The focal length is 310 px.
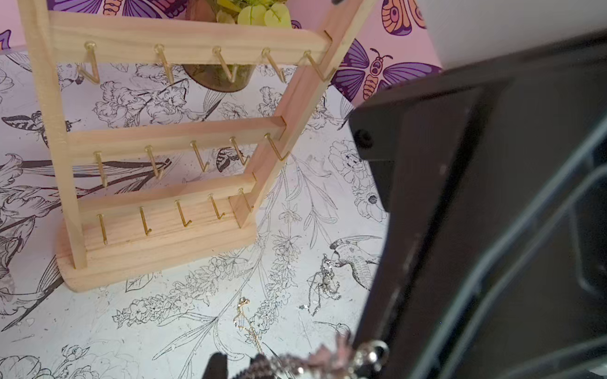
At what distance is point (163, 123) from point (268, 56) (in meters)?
0.32

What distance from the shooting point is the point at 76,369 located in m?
0.27

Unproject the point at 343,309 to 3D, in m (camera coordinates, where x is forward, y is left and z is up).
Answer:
(0.460, -0.053, -0.159)

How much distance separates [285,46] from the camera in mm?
239

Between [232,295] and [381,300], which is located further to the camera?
[232,295]

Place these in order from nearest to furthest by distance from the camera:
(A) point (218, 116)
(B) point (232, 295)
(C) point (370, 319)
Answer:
(C) point (370, 319)
(B) point (232, 295)
(A) point (218, 116)

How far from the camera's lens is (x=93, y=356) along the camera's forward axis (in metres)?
0.28

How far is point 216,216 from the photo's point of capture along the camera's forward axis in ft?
1.16

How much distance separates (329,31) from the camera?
263mm

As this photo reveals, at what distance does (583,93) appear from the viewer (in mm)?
75

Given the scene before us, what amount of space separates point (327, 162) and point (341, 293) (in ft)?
0.77

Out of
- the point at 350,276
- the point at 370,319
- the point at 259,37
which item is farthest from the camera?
the point at 350,276

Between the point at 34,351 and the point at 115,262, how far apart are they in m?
0.11

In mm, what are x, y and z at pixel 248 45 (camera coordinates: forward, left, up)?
(220, 40, 95)

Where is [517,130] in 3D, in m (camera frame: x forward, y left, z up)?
(0.078, -0.044, 0.012)

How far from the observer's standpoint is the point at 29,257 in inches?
11.60

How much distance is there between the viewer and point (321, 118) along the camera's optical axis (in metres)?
0.68

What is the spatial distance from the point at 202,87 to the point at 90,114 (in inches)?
8.16

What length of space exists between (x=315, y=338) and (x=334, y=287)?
7.9 cm

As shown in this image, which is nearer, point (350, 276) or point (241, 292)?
point (241, 292)

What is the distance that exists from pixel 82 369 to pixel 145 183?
0.22 m

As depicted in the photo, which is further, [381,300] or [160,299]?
[160,299]

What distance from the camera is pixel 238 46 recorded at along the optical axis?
0.22 meters
